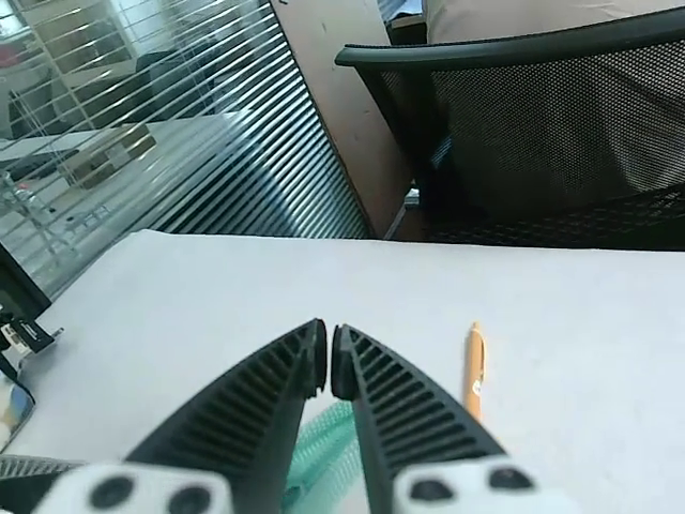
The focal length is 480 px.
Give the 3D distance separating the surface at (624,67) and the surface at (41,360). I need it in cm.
It comes to 70.5cm.

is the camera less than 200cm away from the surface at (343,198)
yes

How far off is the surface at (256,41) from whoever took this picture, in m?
Looks like 1.061m.

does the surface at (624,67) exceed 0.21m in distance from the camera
yes

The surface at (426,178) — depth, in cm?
The depth is 74.7cm.

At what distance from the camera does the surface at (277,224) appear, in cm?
Approximately 115.3cm.

